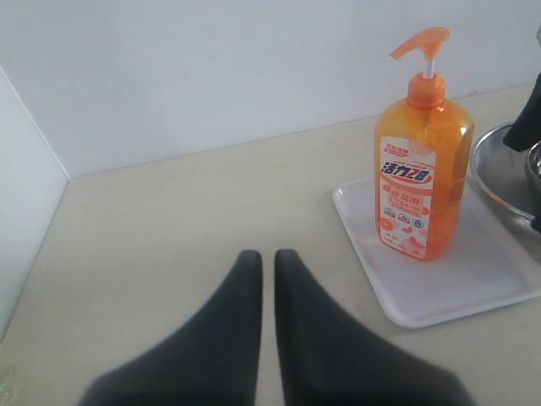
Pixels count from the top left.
Q1. how far past the surface at [428, 269] is the surface at [22, 199], depth-wise
(in inches) Format: JSON
A1. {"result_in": 4.9}

Q2. What is the distance between the camera and the white tray near [473, 280] in inches? Format: JSON
A2. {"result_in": 19.9}

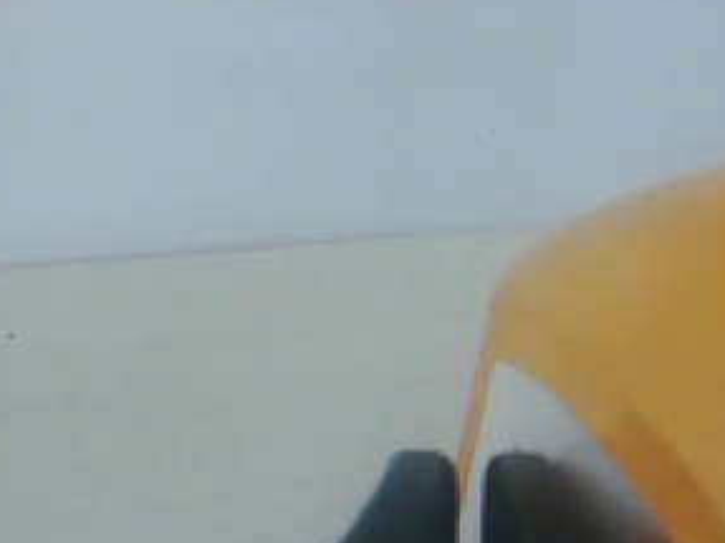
Q3. how far past the surface at [102, 506] is the surface at [46, 180], depth-wise
(in inches) Format: JSON
A3. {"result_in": 2.3}

Q4. What is the distance between the camera and the surface at [632, 102] in inches? Format: JSON
A4. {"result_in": 19.4}

